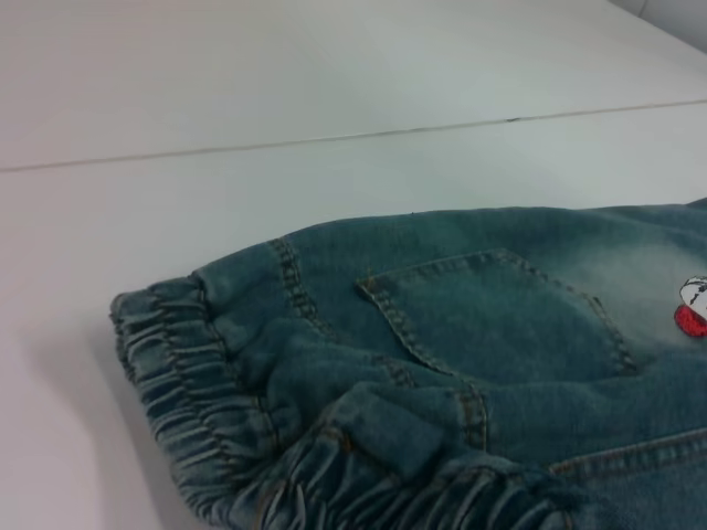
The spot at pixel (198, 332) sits 12.7 inches from the camera.
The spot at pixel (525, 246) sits 17.4 inches from the camera.
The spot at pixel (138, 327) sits 12.4 inches from the camera.
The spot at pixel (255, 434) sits 11.4 inches from the camera.
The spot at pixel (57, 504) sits 10.5 inches from the camera.
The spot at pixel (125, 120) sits 18.4 inches from the camera.
